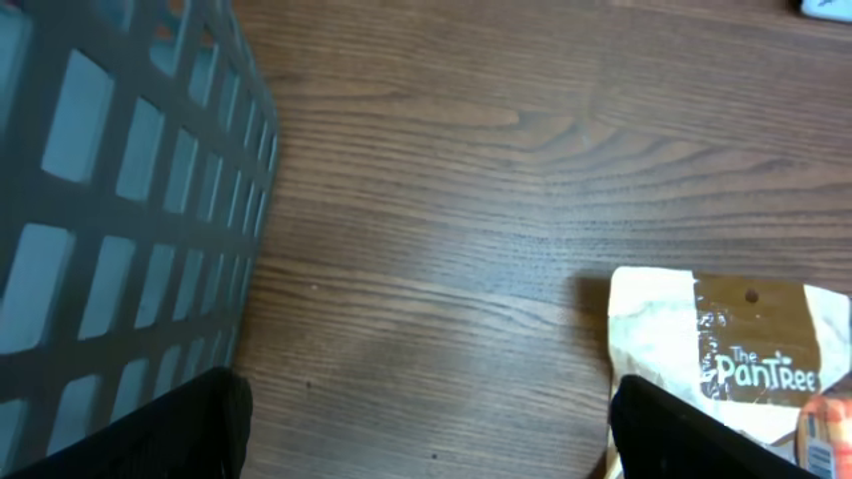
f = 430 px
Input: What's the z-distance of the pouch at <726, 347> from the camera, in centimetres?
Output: 22.3
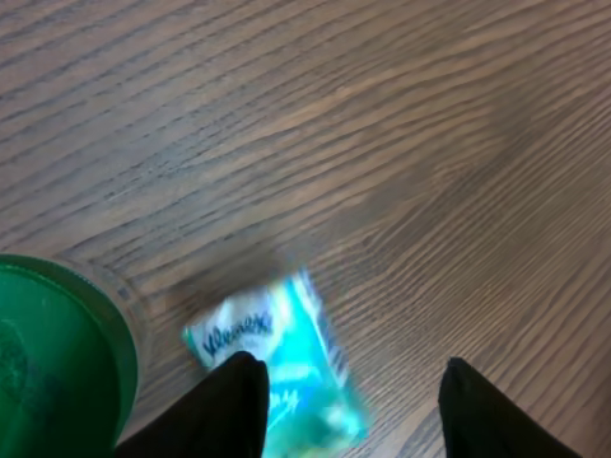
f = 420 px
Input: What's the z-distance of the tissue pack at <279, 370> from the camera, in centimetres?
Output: 17.8
